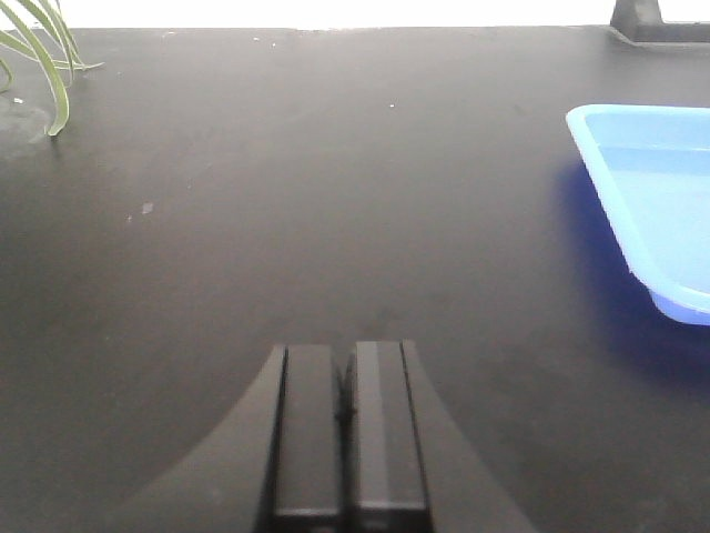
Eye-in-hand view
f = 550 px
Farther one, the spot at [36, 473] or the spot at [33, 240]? the spot at [33, 240]
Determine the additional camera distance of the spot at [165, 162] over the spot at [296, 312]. roughly 15.2 centimeters
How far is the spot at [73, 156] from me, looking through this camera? roughly 48.3 centimeters
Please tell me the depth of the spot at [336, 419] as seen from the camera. roughly 9.3 centimeters
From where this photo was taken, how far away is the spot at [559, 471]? roughly 23.6 centimeters
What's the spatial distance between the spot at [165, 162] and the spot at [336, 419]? roughly 41.9 centimeters
